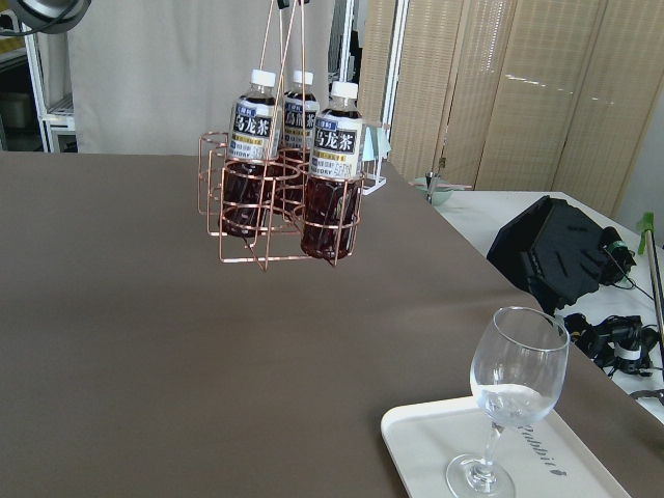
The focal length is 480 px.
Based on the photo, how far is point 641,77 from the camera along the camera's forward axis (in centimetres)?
220.5

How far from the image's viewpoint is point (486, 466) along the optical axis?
50.6 centimetres

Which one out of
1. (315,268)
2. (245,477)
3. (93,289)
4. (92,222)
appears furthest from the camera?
(92,222)

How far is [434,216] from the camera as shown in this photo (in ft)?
3.803

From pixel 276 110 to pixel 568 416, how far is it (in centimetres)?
50.3

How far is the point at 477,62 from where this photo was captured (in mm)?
1951

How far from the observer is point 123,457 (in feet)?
1.614

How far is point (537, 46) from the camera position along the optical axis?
2111 millimetres

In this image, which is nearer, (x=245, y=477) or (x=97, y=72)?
(x=245, y=477)

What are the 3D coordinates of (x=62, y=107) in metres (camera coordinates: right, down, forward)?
(-1.101, -0.571, 1.948)

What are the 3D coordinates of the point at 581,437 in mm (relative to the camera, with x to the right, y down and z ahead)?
(293, 224, 566)

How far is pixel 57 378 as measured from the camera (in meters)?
0.583

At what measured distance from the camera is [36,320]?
678 millimetres

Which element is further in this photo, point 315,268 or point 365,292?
point 315,268

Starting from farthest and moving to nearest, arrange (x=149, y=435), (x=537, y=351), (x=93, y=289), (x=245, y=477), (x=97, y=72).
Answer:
1. (x=97, y=72)
2. (x=93, y=289)
3. (x=149, y=435)
4. (x=245, y=477)
5. (x=537, y=351)

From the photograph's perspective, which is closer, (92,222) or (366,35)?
(92,222)

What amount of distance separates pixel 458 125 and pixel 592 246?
3.751 ft

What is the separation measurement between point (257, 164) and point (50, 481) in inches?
14.41

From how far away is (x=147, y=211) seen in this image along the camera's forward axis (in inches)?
41.16

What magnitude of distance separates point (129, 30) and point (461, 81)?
127.6cm

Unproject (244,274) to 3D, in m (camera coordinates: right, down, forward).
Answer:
(-0.156, 0.047, 0.841)

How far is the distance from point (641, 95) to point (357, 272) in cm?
209.8

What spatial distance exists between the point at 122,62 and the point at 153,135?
0.933 ft
